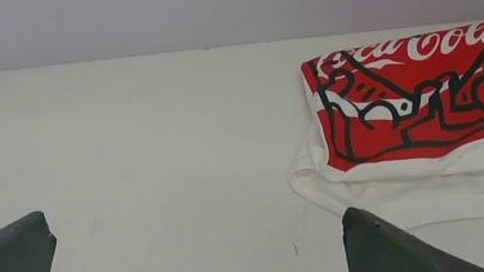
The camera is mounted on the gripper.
if the hand moves 50 cm straight ahead, does it still fall short of the cloth @ <469, 120>
True or false?
=> False
What lateral offset do the fingertips have to make up to be aligned with the cloth @ <469, 120>?
=> 26.1 cm right
